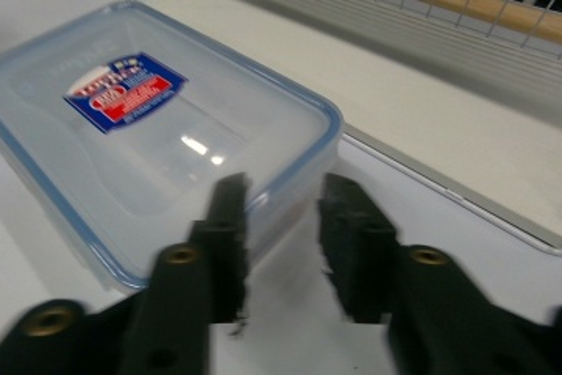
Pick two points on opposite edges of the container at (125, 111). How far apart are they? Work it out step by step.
Actual size ≈ 12.1 cm
Opposite edges: (52, 216), (249, 60)
Apparent size = √((249 − 52)² + (216 − 60)²) = 251 px
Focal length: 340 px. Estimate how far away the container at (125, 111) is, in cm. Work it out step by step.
Distance from the camera = focal length × actual size / apparent size = 340 × 12.1 / 251 = 16.4 cm
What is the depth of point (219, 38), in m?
0.303
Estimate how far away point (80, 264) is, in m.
0.196
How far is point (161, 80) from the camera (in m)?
0.180
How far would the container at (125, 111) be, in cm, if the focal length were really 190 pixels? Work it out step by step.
Distance from the camera = focal length × actual size / apparent size = 190 × 12.1 / 251 = 9.2 cm
